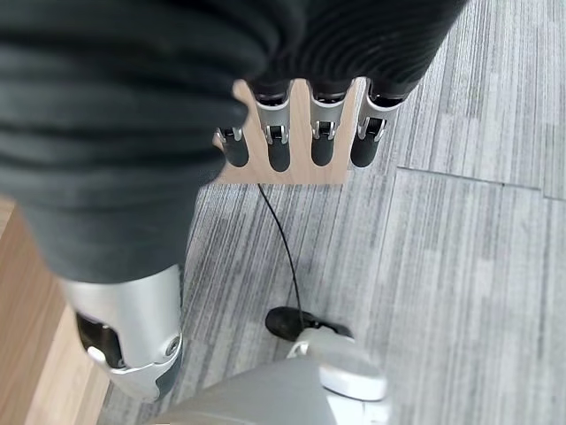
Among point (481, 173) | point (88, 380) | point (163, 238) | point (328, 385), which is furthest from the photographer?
point (481, 173)

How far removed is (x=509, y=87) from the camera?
64.3 cm

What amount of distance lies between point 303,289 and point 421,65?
0.56m

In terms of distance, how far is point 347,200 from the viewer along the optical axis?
638 millimetres

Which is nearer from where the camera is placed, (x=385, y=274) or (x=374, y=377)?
(x=374, y=377)

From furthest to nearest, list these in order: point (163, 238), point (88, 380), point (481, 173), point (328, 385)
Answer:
1. point (481, 173)
2. point (88, 380)
3. point (328, 385)
4. point (163, 238)

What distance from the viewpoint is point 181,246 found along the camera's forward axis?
0.07 meters

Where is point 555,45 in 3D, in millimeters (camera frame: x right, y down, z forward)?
(693, -437, 654)

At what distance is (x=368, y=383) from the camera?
29.0 cm

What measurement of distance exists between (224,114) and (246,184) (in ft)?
2.06

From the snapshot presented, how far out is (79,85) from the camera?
4.2cm

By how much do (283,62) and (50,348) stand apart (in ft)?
2.41

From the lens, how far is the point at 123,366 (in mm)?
85

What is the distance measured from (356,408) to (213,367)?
40.0 cm

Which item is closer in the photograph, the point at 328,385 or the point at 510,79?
the point at 328,385

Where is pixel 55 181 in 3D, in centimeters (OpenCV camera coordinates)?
(-3.6, -0.7, 4.7)

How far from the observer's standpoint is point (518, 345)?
21.09 inches

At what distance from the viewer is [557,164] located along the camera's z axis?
0.59 metres

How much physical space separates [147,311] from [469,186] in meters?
0.71

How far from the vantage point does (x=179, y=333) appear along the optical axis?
9.7 cm

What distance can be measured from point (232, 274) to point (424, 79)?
0.65m

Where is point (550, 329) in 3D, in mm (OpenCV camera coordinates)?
(543, 199, 534)
